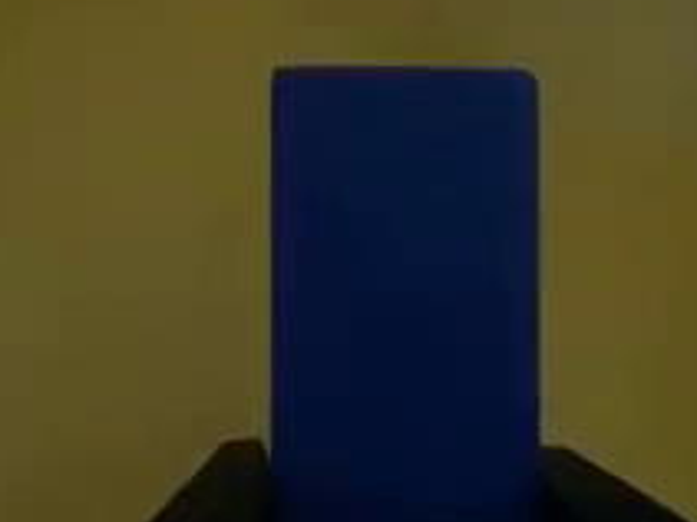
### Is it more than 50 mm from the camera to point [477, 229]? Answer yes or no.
Yes

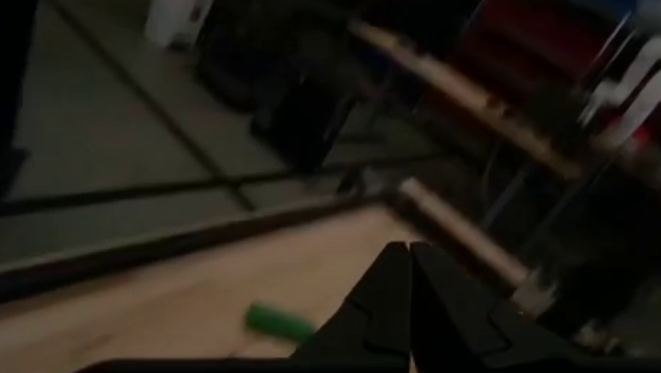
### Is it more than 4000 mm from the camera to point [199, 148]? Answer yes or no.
No

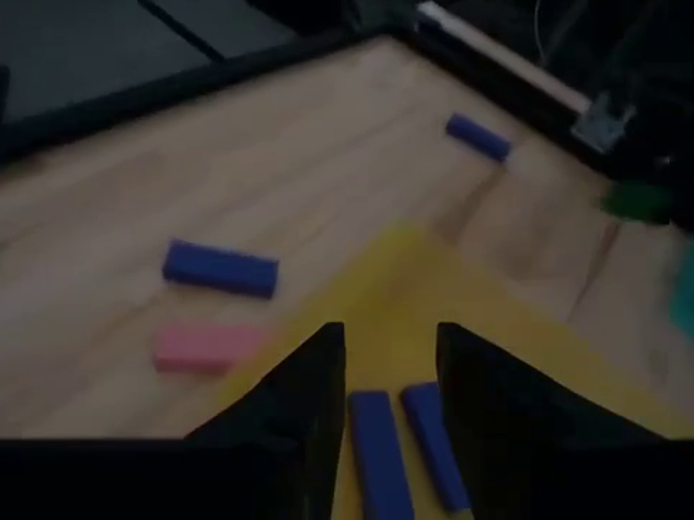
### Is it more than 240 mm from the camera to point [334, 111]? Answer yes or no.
Yes

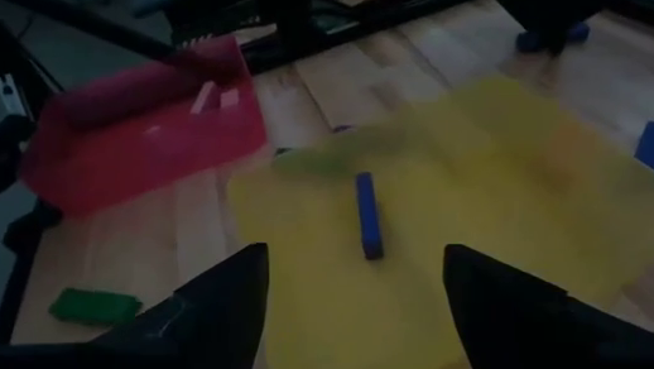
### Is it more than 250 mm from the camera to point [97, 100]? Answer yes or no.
Yes

